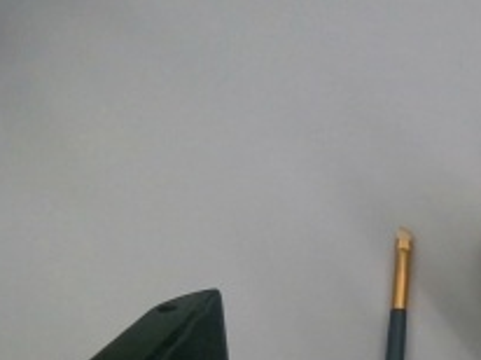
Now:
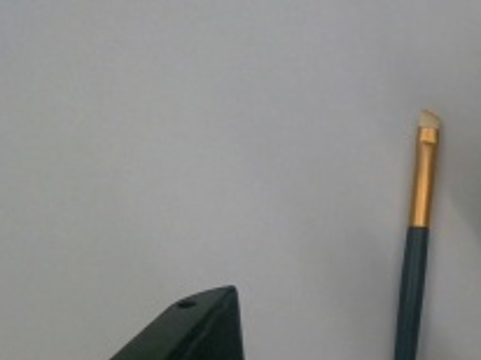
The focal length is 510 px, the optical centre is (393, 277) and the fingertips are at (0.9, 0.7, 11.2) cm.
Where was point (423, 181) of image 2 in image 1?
[401, 276]
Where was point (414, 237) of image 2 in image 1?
[396, 317]
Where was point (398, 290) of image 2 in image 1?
[383, 355]
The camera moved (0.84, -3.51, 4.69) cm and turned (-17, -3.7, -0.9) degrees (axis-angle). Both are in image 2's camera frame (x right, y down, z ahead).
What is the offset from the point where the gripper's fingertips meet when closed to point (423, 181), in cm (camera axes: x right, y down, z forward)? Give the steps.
In image 1: (401, 276)
Lens distortion: small
Without the rotation = (401, 276) rotated by (17, 3.7, 0.9) degrees = (437, 120)
Parallax in y = 120 - 181 = -61 px
Pixels from centre = 120 - 277 = -157 px
Depth = (focal length * move down - pixels from centre * move ahead) / parallax = (510 * (-3.51) - (-157) * 4.69) / (-61) = (-1790.1 - (-736.33)) / (-61) = -1053.77 / (-61) = 17.3 cm
Right of the camera = (x - centre x) * depth / focal length = (423 - 393) * 17.3 / 510 = 1.0 cm
Down from the camera = (y - centre y) * depth / focal length = (181 - 277) * 17.3 / 510 = -3.3 cm
From the fingertips = (right, down, depth) - fingertips = (1.0, -3.3, 17.3) - (0.9, 0.7, 11.2) = (0.1, -4.0, 6.1) cm
Between the fingers? no
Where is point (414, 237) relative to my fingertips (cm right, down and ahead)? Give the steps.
In image 1: (396, 317)
Lens distortion: small
Without the rotation = (396, 317) rotated by (17, 3.7, 0.9) degrees = (430, 164)
Parallax in y = 164 - 237 = -73 px
Pixels from centre = 164 - 277 = -113 px
Depth = (focal length * move down - pixels from centre * move ahead) / parallax = (510 * (-3.51) - (-113) * 4.69) / (-73) = (-1790.1 - (-529.97)) / (-73) = -1260.13 / (-73) = 17.3 cm
Right of the camera = (x - centre x) * depth / focal length = (414 - 393) * 17.3 / 510 = 0.7 cm
Down from the camera = (y - centre y) * depth / focal length = (237 - 277) * 17.3 / 510 = -1.4 cm
From the fingertips = (right, down, depth) - fingertips = (0.7, -1.4, 17.3) - (0.9, 0.7, 11.2) = (-0.2, -2.1, 6.1) cm
Between the fingers? no
